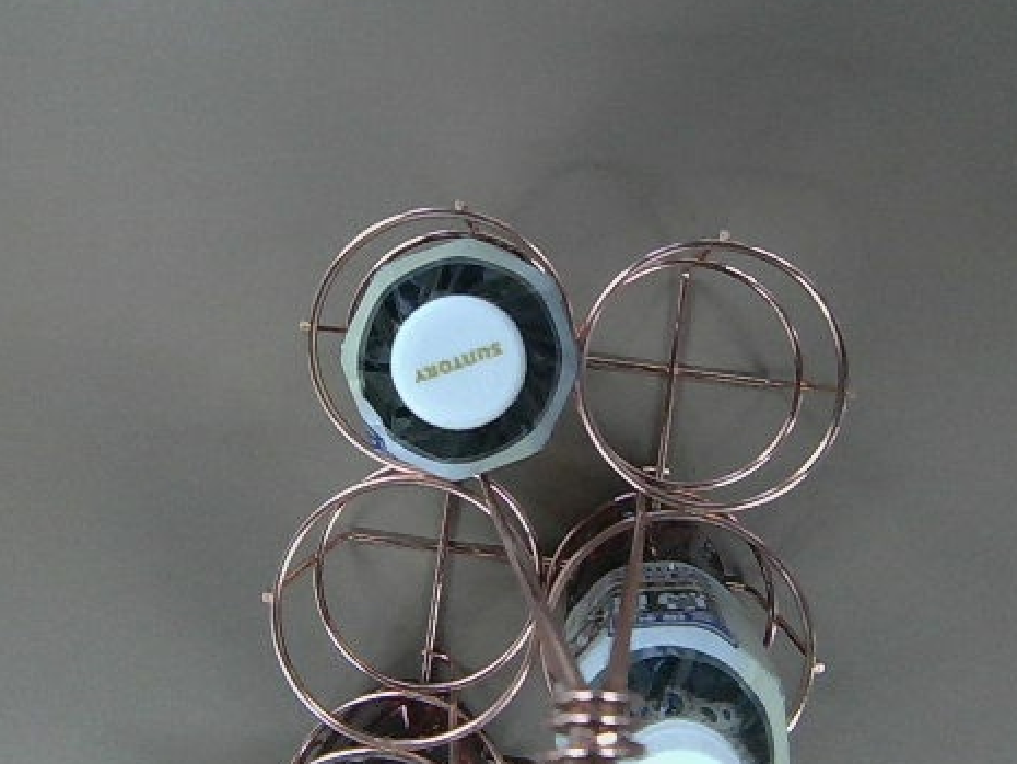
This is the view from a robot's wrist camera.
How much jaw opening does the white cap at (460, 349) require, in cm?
about 3.3 centimetres
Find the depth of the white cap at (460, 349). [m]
about 0.247 metres
